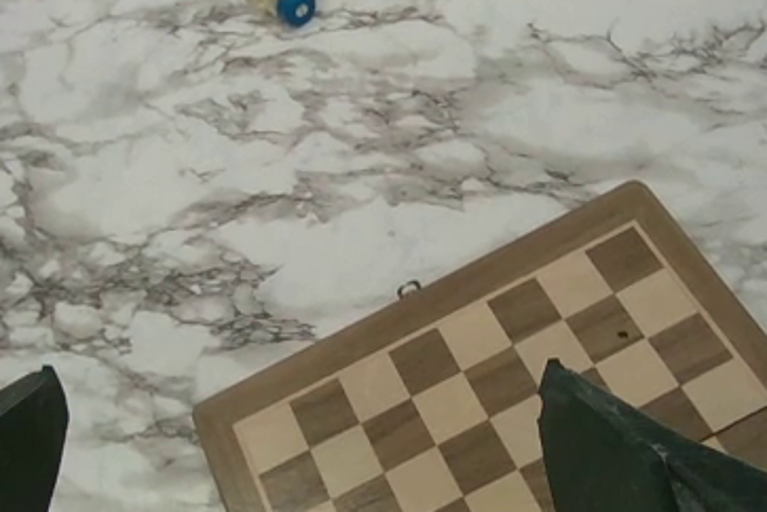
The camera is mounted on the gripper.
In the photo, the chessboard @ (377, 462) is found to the right of the gripper.
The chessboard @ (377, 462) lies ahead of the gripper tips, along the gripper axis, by 5in.
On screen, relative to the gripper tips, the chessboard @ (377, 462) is lower.
